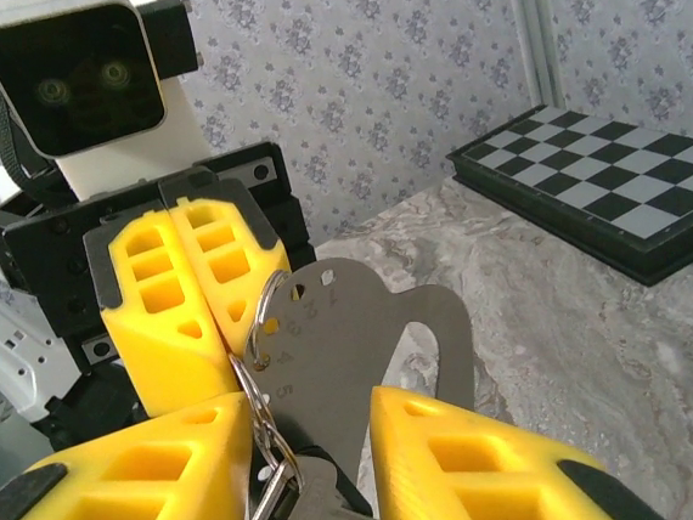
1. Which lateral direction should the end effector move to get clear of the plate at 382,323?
Left
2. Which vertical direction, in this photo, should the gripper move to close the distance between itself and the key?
Down
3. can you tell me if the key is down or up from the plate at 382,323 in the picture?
Down
